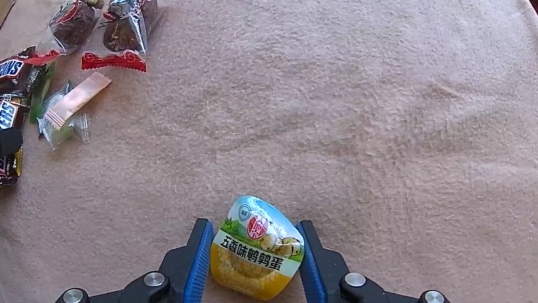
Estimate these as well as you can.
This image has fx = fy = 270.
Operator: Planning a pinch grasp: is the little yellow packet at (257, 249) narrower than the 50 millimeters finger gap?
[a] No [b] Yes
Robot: [b]
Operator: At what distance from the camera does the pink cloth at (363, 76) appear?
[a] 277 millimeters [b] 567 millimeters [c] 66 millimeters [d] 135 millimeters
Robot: [d]
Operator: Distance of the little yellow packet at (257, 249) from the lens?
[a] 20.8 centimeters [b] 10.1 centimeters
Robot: [b]
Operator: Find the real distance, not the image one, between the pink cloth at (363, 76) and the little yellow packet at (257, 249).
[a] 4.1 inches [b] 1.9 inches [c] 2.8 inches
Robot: [a]
